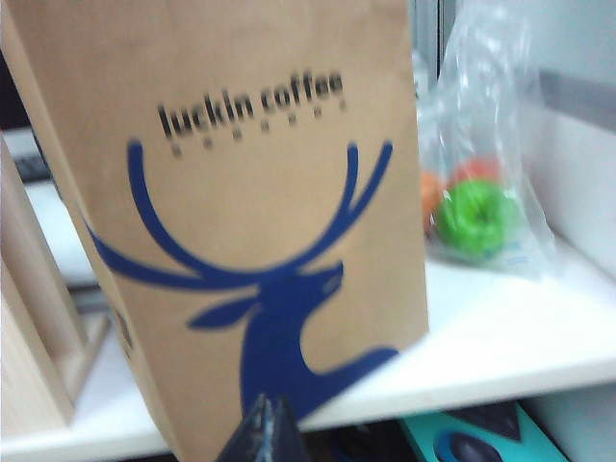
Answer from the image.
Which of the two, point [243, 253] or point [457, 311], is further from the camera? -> point [457, 311]
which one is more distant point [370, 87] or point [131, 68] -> point [370, 87]
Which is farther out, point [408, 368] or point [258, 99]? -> point [408, 368]
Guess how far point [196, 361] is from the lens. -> about 9.9in
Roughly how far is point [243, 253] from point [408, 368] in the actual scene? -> about 7.0in
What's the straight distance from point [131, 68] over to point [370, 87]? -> about 5.3in
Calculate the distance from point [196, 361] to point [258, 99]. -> about 5.9in
